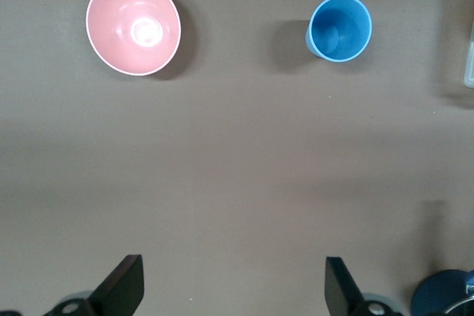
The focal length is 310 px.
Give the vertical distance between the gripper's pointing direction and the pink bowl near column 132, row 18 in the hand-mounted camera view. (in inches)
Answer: Around 9.0 inches up, I think.
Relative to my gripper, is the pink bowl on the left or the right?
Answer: The pink bowl? left.
